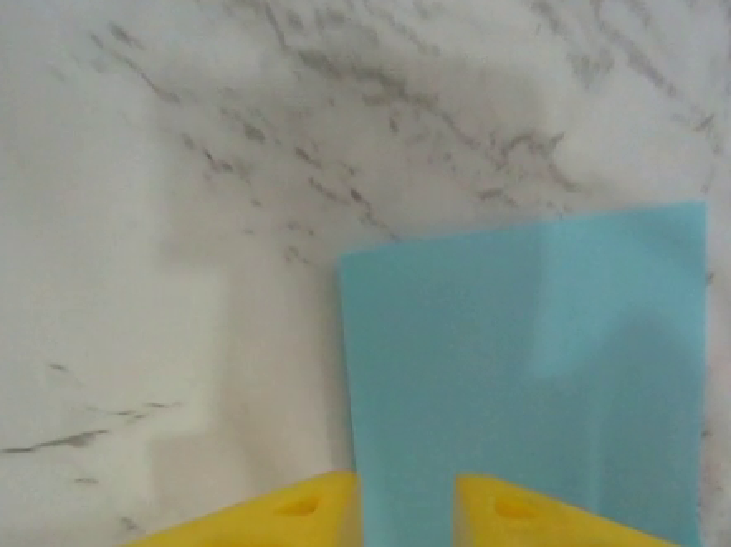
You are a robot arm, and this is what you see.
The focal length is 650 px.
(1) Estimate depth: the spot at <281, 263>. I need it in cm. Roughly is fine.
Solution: Estimated at 10 centimetres.
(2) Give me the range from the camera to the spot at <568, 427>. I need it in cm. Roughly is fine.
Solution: Maybe 13 centimetres.
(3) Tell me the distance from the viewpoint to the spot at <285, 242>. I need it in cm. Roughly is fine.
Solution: 10 centimetres.
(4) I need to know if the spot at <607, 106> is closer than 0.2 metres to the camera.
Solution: yes
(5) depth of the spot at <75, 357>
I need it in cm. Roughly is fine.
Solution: Depth: 9 centimetres.
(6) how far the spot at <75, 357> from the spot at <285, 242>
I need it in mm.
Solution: Roughly 35 millimetres in a straight line.
